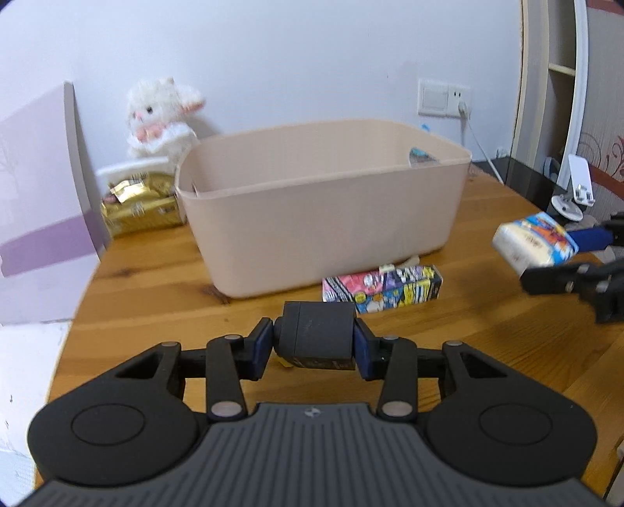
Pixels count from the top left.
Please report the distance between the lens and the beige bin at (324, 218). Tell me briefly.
The depth of the beige bin at (324, 218) is 23.4 cm.

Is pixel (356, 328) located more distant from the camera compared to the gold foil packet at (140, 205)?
No.

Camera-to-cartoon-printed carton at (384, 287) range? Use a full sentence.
Seen from the camera, the cartoon-printed carton at (384, 287) lies at a depth of 25.6 cm.

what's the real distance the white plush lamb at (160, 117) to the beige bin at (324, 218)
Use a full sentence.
Measured in 3D, the distance from the white plush lamb at (160, 117) to the beige bin at (324, 218) is 39.0 cm.

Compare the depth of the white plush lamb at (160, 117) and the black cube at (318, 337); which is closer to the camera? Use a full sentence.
Between the white plush lamb at (160, 117) and the black cube at (318, 337), the one closer to the camera is the black cube.

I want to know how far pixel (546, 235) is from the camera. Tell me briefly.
The camera sees pixel (546, 235) at a depth of 16.0 cm.

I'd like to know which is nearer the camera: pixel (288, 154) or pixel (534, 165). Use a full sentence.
Looking at pixel (288, 154) and pixel (534, 165), what sits nearer the lens is pixel (288, 154).

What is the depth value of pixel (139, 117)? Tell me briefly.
Looking through the camera, pixel (139, 117) is about 40.3 cm away.

